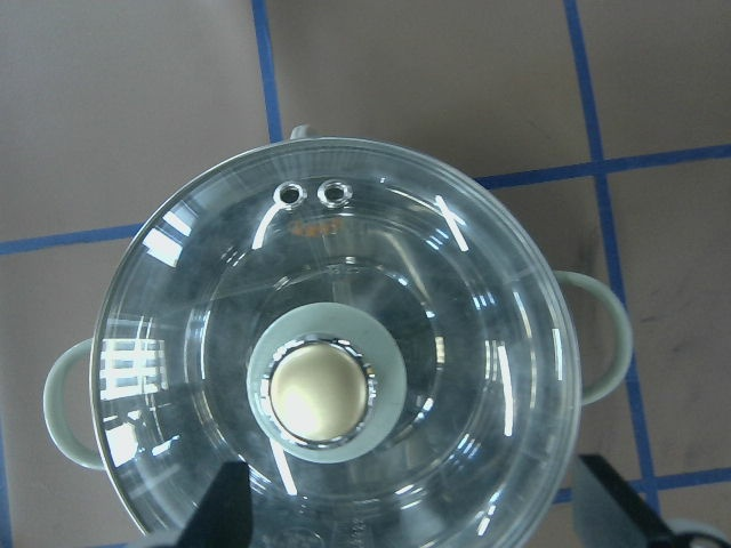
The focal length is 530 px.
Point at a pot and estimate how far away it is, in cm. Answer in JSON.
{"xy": [331, 316], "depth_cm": 23.5}
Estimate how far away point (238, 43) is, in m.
0.417
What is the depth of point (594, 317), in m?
0.401
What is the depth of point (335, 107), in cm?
41.3
